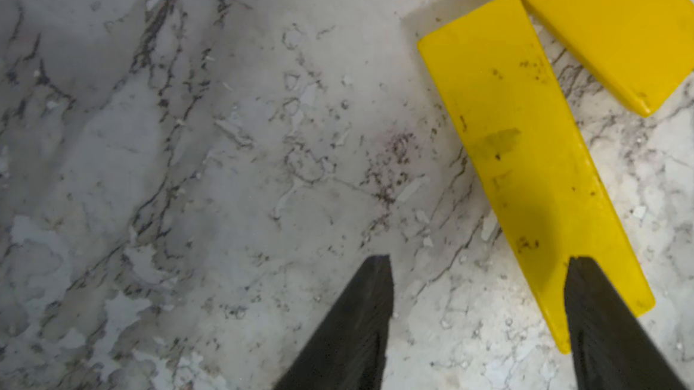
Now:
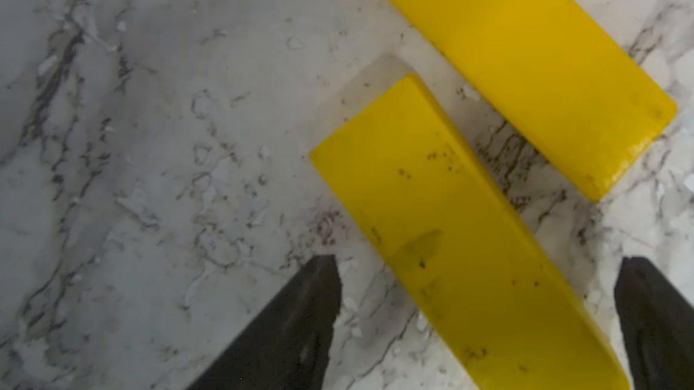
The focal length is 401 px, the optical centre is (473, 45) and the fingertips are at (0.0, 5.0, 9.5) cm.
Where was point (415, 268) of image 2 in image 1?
[491, 159]
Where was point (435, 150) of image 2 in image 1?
[527, 59]
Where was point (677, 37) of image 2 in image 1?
out of view
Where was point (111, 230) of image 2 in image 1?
[211, 148]
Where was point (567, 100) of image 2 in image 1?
[623, 25]
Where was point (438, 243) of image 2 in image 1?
[514, 141]
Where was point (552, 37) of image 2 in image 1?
out of view
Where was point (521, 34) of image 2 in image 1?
out of view
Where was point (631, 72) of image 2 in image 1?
[680, 2]
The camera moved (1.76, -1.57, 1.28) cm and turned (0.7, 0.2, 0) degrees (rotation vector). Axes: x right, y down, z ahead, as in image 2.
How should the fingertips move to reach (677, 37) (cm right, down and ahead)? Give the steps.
Same point in image 1: out of view, so can't triangulate
Estimated depth ≈ 11.1 cm
Right of the camera = (x - centre x) × depth / focal length = (677 - 473) × 11.1 / 401 = 5.6 cm
Down from the camera = (y - centre y) × depth / focal length = (37 - 45) × 11.1 / 401 = -0.2 cm
Offset = (right, down, depth) - fingertips = (5.6, -0.2, 11.1) - (0.0, 5.0, 9.5) = (5.6, -5.2, 1.6) cm
Would the fingertips close on that exact spot? no
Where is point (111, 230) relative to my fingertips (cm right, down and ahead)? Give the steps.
Same point in image 1: (211, 148)
Lens distortion: small
Corrected for the turn = (211, 148) rotated by (-0.7, -0.2, 0) degrees = (208, 153)
Disparity in x = 208 - 111 = 97 px
Pixels from centre = 208 - 473 = -265 px
Depth = (focal length × move right - pixels from centre × move ahead) / disparity = (401 × 1.76 - (-265) × 1.28) / 97 = (705.76 - (-339.2)) / 97 = 1044.96 / 97 = 10.8 cm
Right of the camera ≈ -9.8 cm
Down from the camera ≈ 4.6 cm
Offset = (right, down, depth) - fingertips = (-9.8, 4.6, 10.8) - (0.0, 5.0, 9.5) = (-9.8, -0.4, 1.3) cm
Would the fingertips close on that exact spot? no
